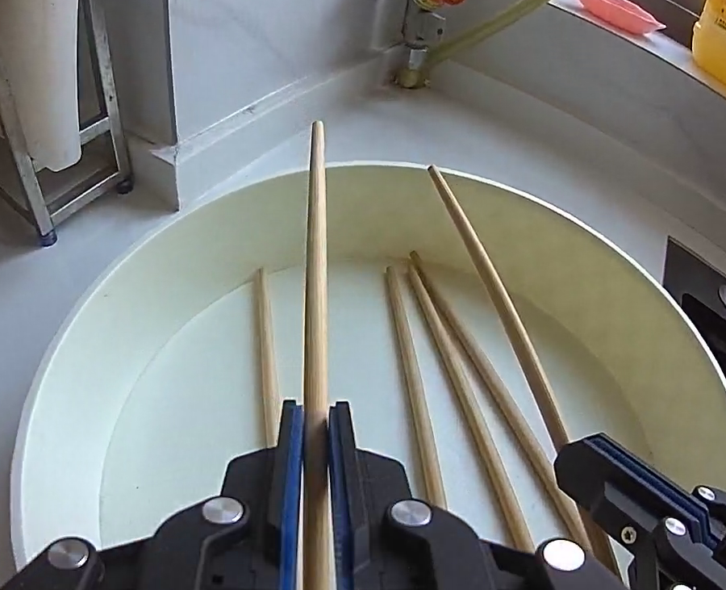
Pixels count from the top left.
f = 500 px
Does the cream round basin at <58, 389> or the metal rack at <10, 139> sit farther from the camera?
metal rack
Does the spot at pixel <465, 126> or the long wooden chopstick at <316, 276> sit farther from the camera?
spot at pixel <465, 126>
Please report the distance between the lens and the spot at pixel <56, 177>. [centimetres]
28
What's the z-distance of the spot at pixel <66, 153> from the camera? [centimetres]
22
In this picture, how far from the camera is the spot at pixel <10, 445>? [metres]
0.19
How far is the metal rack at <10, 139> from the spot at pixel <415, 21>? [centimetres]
36
